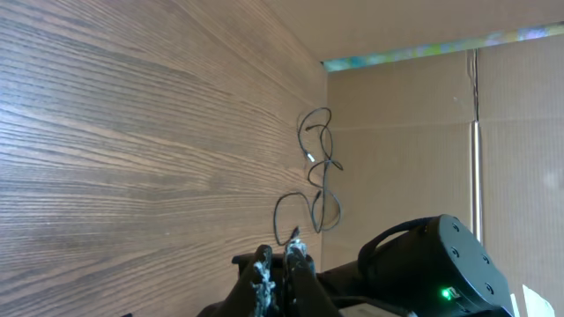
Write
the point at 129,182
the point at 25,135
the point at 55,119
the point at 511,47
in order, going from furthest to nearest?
the point at 511,47, the point at 129,182, the point at 55,119, the point at 25,135

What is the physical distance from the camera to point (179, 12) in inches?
18.13

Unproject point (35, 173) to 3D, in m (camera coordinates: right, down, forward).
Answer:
(-0.259, 0.015, 0.297)

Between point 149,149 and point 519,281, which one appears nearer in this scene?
point 149,149

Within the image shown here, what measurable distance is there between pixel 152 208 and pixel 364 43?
0.73m

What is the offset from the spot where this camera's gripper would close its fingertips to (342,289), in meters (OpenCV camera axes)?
(0.041, 0.055, 0.099)

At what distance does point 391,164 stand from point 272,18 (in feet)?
1.77

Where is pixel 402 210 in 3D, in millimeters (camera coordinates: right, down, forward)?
(355, 154, 849)

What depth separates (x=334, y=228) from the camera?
95.1 cm

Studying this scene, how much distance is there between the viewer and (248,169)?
614 millimetres

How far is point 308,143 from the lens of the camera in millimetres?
879

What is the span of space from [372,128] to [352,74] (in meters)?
0.21

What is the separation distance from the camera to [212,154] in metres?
0.52

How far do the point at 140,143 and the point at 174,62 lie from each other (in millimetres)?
144

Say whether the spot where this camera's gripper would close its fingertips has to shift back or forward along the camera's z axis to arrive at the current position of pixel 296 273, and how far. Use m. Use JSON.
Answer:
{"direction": "back", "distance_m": 0.022}

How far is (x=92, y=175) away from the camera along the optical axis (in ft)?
1.13

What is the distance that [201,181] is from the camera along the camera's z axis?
0.50 meters

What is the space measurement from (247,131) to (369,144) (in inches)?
18.67

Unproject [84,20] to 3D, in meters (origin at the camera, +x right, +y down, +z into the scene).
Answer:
(-0.238, -0.166, 0.339)

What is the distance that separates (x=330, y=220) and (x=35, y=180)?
80.7cm

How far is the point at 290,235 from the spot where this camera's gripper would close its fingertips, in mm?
697

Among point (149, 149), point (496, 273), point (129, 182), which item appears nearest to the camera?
point (496, 273)

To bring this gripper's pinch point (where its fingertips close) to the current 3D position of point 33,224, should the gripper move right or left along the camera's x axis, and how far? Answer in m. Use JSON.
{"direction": "left", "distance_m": 0.259}

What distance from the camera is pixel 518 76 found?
2.440ft

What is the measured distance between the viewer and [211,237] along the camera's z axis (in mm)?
517

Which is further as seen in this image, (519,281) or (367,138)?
(367,138)
